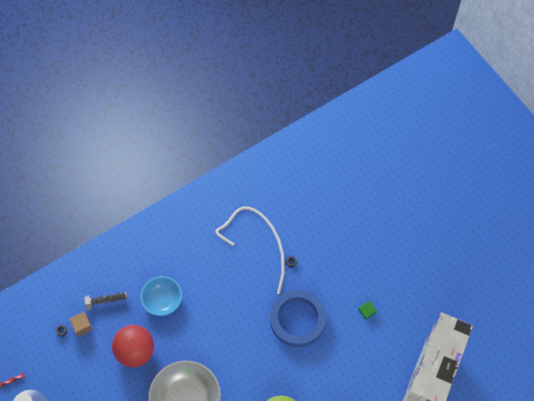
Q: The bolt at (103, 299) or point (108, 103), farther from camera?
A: Point (108, 103).
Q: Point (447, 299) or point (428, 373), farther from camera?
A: Point (447, 299).
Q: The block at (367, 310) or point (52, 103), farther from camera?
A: Point (52, 103).
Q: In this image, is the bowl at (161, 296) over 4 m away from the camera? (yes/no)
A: No.
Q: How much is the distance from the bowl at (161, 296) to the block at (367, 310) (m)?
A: Approximately 0.40 m.
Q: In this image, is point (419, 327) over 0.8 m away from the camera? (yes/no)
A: Yes.
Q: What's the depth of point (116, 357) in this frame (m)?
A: Approximately 1.71 m.
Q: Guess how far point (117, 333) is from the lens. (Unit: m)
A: Approximately 1.72 m.
